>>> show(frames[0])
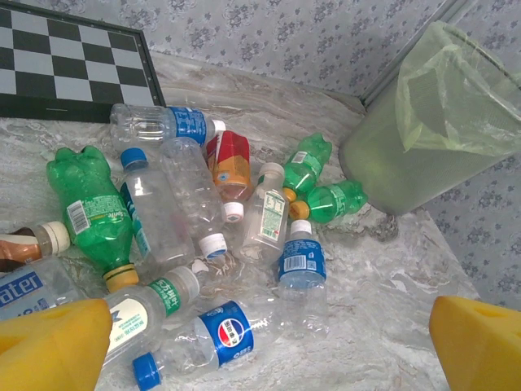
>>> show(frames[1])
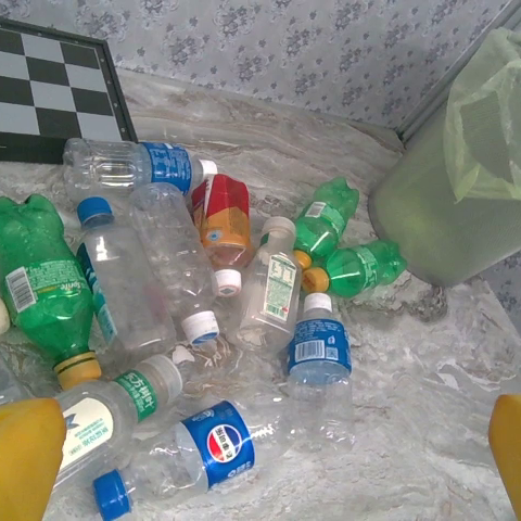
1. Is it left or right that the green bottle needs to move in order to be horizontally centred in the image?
right
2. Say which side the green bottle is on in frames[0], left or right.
left
